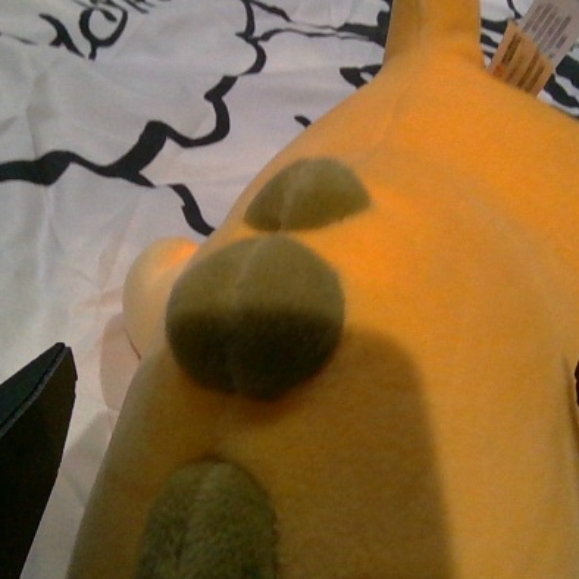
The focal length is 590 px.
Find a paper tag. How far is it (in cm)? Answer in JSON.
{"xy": [538, 33], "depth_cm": 19.5}
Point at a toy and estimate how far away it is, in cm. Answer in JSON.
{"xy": [437, 259], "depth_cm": 8.8}
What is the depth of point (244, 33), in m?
0.47
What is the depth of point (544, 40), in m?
0.19
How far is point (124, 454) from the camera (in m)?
0.08
